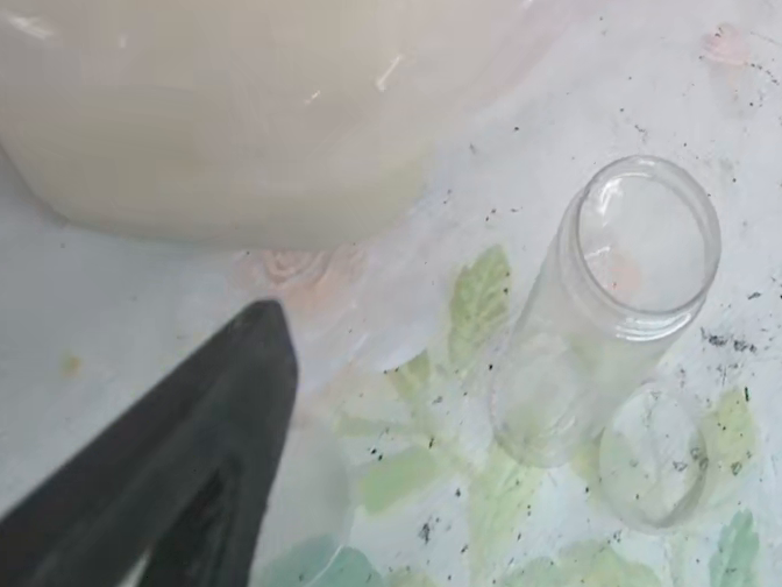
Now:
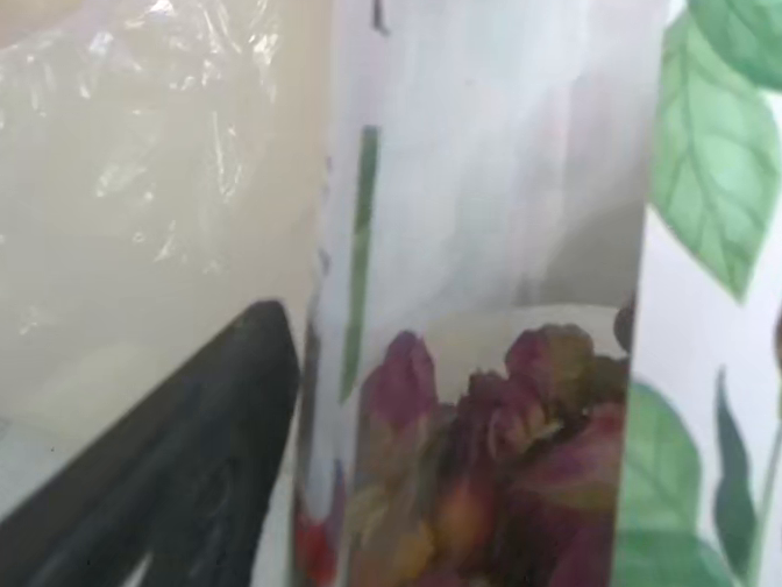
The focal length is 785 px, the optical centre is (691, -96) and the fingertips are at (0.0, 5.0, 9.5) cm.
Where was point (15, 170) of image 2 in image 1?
out of view
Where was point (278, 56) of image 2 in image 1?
out of view
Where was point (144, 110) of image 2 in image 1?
out of view
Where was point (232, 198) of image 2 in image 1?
[380, 82]
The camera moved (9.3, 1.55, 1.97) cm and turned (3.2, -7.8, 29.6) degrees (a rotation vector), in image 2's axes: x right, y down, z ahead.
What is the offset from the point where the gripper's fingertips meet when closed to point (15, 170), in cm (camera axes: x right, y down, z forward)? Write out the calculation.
In image 1: out of view, so can't triangulate
Depth by eye ~ 18.1 cm
Right of the camera ~ -15.6 cm
Down from the camera ~ 5.8 cm
Offset = (right, down, depth) - fingertips = (-15.6, 5.8, 18.1) - (0.0, 5.0, 9.5) = (-15.6, 0.8, 8.6) cm
Is that point where the fingertips would close? no
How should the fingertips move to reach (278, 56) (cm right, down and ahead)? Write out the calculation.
In image 1: out of view, so can't triangulate
Depth by eye ~ 19.6 cm
Right of the camera ~ -10.3 cm
Down from the camera ~ 3.6 cm
Offset = (right, down, depth) - fingertips = (-10.3, 3.6, 19.6) - (0.0, 5.0, 9.5) = (-10.3, -1.4, 10.1) cm
Is that point where the fingertips would close? no
